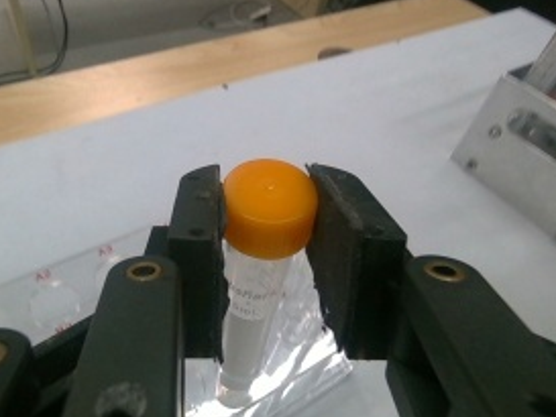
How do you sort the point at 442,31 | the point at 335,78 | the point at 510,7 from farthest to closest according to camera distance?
the point at 510,7
the point at 442,31
the point at 335,78

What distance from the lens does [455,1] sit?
1.972 ft

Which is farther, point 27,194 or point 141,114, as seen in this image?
point 141,114

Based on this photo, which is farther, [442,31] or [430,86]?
[442,31]

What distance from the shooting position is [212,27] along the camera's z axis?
6.030 feet

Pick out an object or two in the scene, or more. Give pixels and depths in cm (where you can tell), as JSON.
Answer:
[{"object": "clear plastic rack", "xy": [23, 298]}, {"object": "orange cap", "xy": [271, 206], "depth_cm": 9.7}]

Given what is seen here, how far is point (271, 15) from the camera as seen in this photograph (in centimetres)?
198.1

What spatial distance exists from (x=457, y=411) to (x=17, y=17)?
163.5 centimetres

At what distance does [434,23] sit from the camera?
54.8 cm

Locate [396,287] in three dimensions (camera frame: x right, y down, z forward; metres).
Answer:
(0.020, 0.014, 0.080)

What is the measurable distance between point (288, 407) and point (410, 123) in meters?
0.25

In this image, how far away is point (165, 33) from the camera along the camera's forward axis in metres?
1.75

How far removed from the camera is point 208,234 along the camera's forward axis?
0.250 feet

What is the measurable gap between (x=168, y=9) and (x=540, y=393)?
2119 mm

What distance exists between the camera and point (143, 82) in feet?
1.27

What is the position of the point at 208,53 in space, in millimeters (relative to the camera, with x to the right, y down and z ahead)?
(-70, -155, 434)

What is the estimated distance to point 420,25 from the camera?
0.54m

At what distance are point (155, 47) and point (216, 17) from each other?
37.7cm
